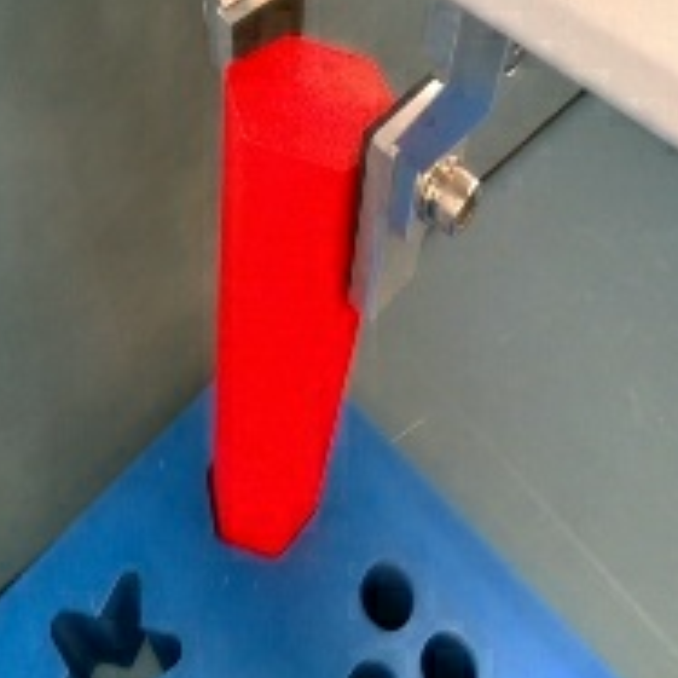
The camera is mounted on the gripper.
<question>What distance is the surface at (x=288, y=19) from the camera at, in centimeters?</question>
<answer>About 13.7 cm.</answer>
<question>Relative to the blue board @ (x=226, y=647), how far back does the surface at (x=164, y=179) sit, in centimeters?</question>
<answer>About 7.7 cm.</answer>
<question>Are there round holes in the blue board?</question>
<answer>Yes, there are.</answer>
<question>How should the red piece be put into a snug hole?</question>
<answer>Line its sides up with the hole and lower it straight down without forcing it.</answer>
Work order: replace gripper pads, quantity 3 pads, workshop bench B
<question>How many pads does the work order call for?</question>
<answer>3 pads</answer>
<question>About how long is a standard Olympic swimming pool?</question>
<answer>An Olympic swimming pool is 50 metres long.</answer>
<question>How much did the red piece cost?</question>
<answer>Can't tell from the photo.</answer>
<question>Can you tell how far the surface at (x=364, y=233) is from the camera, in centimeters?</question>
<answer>About 12.1 cm.</answer>
